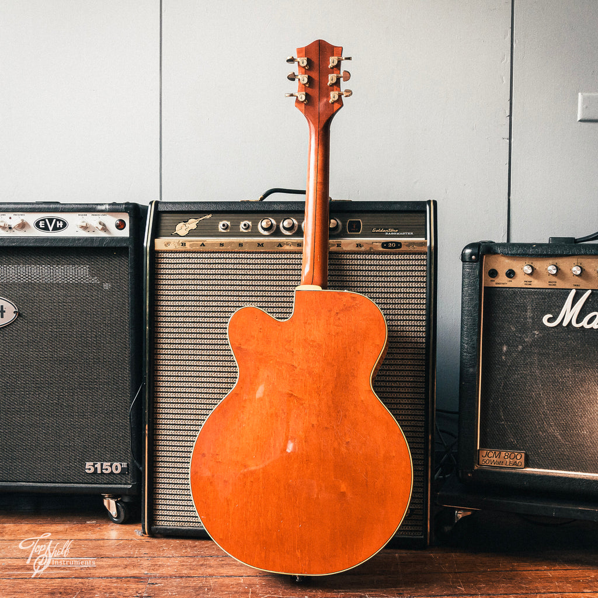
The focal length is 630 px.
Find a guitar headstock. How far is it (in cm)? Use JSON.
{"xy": [319, 80], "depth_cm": 129.3}
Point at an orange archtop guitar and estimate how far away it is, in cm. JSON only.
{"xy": [305, 402], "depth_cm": 115.9}
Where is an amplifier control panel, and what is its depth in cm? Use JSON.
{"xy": [291, 229], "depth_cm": 130.3}
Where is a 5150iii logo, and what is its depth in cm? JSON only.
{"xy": [105, 467], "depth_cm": 134.4}
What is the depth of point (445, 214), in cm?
164.4
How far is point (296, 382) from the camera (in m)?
1.169
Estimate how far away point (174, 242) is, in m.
1.321
